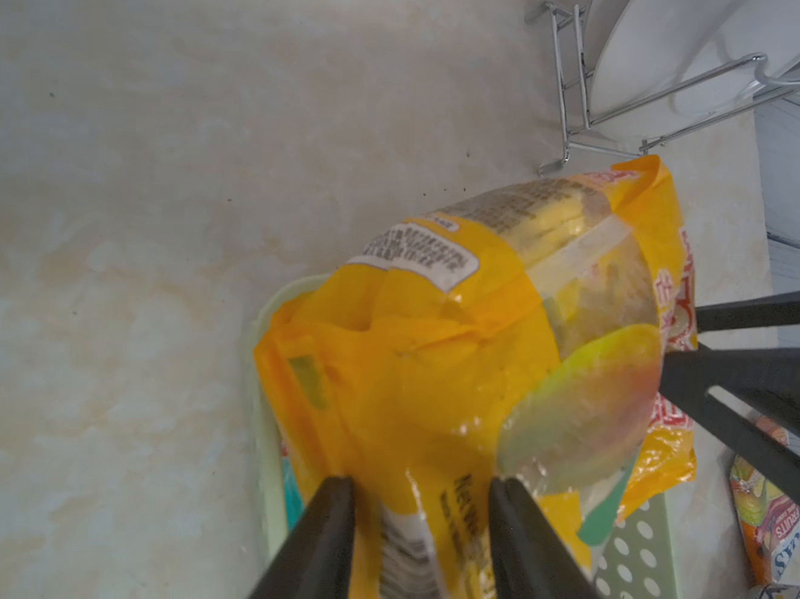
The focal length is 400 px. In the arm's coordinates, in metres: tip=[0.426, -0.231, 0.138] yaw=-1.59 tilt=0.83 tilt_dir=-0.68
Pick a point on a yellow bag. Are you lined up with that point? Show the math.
Yellow bag: at (465, 362)
Where the gripper would land if lowered straight down: (410, 488)
Offset right in the picture ≈ -0.005 m (as if seen from straight overhead; perspective puts the point's pixel right of the landing spot)
Offset up in the picture ≈ 0.029 m
Picture right, in the arm's axes = (cos(yaw), sin(yaw)) = (cos(-1.59), sin(-1.59)) = (-0.019, -1.000)
Picture up, in the arm's axes = (-sin(yaw), cos(yaw)) = (1.000, -0.019)
Move = offset right × picture right + offset up × picture up = -0.005 × (-0.019, -1.000) + 0.029 × (1.000, -0.019) = (0.029, 0.004) m
Goal = tip + move = (0.426, -0.231) + (0.029, 0.004) = (0.455, -0.227) m
Length of the move = √(0.029² + 0.004²) = 0.029 m
Lined up (within 0.02 m)? 0.029 ≥ 0.02, so no
